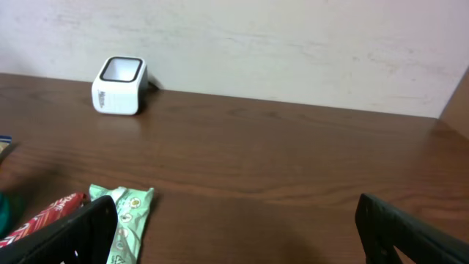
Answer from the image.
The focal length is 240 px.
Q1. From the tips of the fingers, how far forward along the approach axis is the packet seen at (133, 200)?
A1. approximately 0.132 m

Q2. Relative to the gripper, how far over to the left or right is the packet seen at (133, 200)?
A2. 0.110 m left

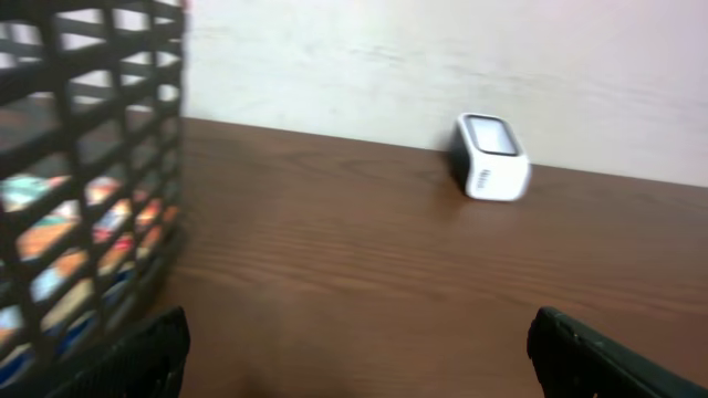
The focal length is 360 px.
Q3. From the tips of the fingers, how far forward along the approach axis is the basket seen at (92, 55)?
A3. approximately 0.080 m

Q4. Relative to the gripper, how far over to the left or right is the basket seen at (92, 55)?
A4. 0.104 m left

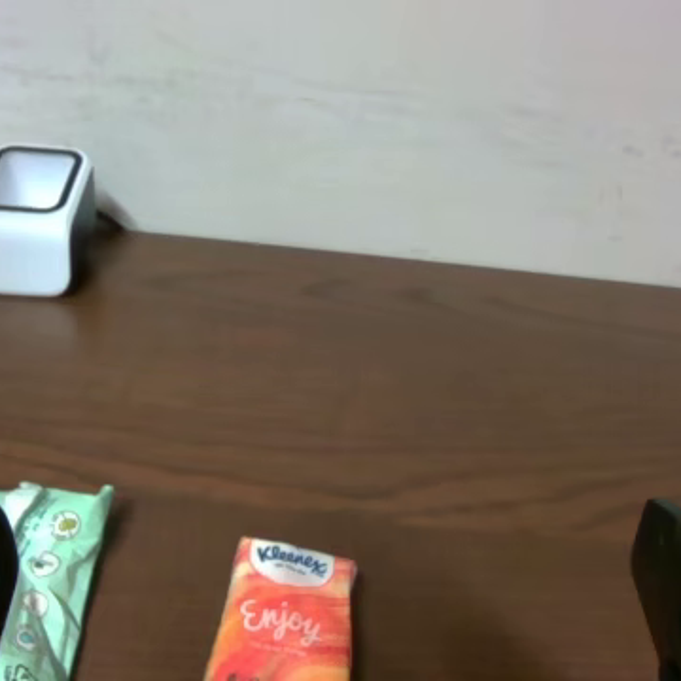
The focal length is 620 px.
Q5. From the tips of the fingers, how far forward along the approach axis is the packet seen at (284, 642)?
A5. approximately 0.079 m

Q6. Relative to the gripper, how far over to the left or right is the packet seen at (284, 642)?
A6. 0.011 m left

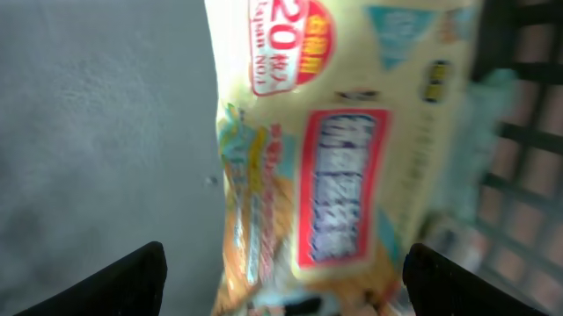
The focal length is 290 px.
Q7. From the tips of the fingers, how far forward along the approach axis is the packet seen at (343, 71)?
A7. approximately 0.048 m

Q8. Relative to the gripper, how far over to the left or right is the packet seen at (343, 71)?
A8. 0.025 m right

